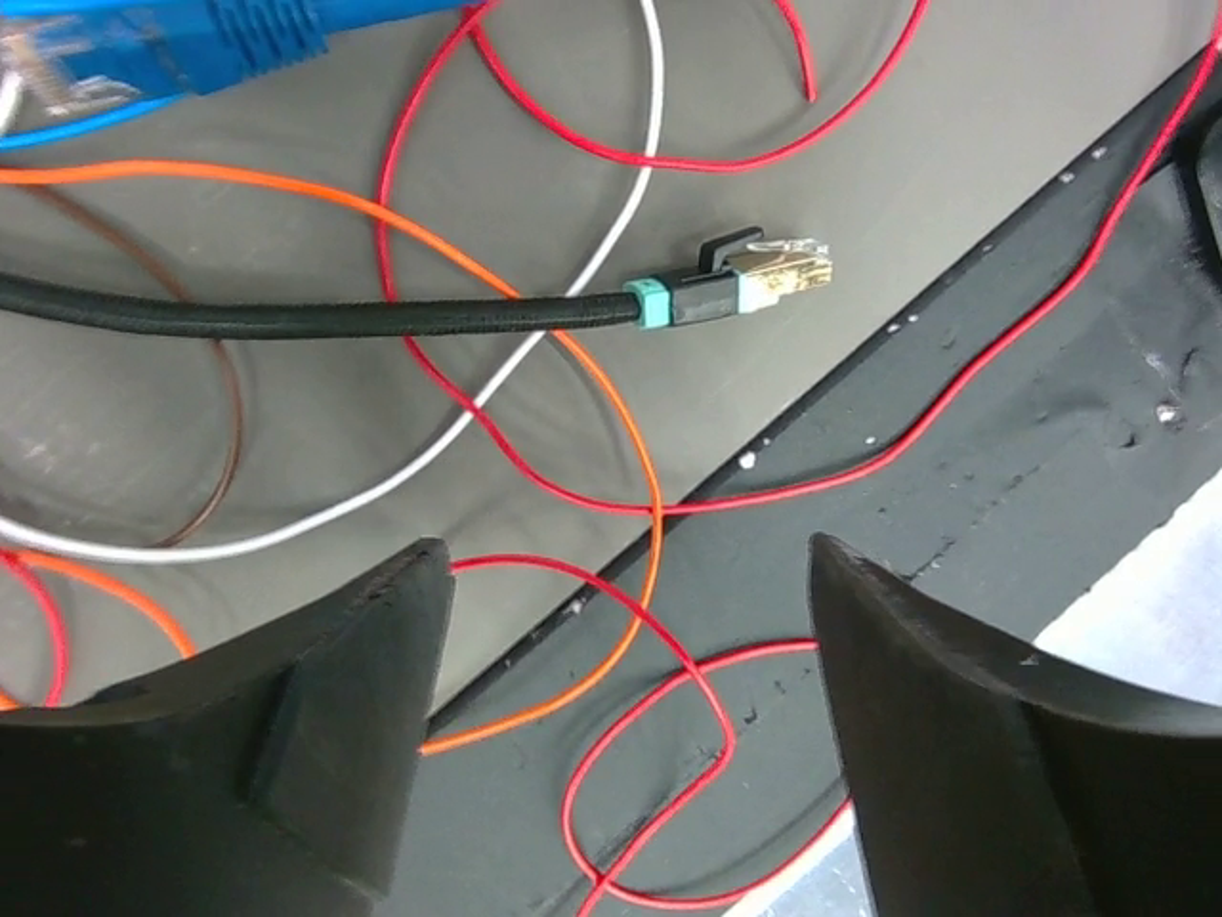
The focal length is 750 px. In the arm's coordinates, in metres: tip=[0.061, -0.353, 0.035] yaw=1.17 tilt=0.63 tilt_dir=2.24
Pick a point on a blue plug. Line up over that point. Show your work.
Blue plug: at (86, 56)
Where the gripper would land: (593, 513)
Offset right in the image ~ -0.079 m
Offset up in the image ~ 0.089 m
Image right, in the arm's axes = (cos(yaw), sin(yaw)) = (cos(1.17), sin(1.17)) = (0.390, 0.921)
Image up, in the arm's axes = (-sin(yaw), cos(yaw)) = (-0.921, 0.390)
Move = offset right * image right + offset up * image up = -0.079 * (0.390, 0.921) + 0.089 * (-0.921, 0.390) = (-0.113, -0.038) m
Goal = tip + move = (0.061, -0.353) + (-0.113, -0.038) = (-0.052, -0.391) m
Distance to move = sqrt((-0.113)**2 + (-0.038)**2) = 0.119 m
Lined up already (within 0.02 m)? 0.119 >= 0.02, so no
